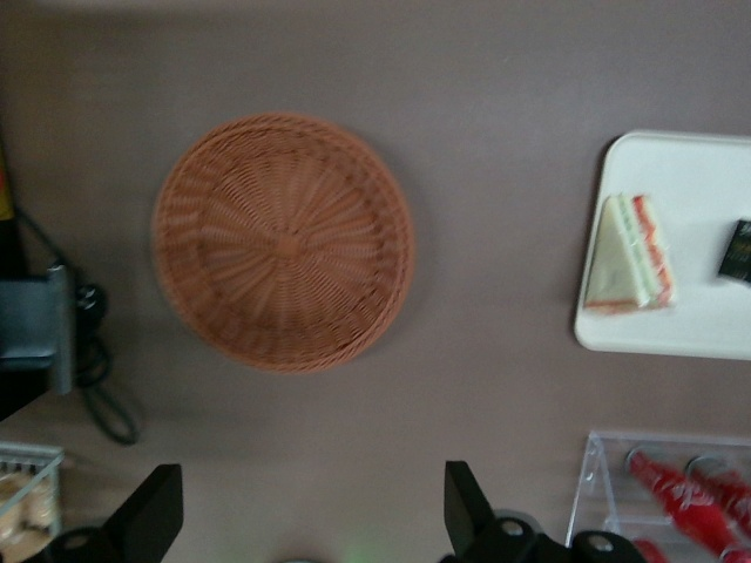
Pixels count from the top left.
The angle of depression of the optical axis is 76°.
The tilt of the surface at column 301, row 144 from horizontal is 53°.
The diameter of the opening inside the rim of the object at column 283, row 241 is 10.9 inches.
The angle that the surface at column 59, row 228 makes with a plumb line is 90°.
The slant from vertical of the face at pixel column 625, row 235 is 77°.
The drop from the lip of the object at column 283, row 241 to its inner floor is 1.8 inches.
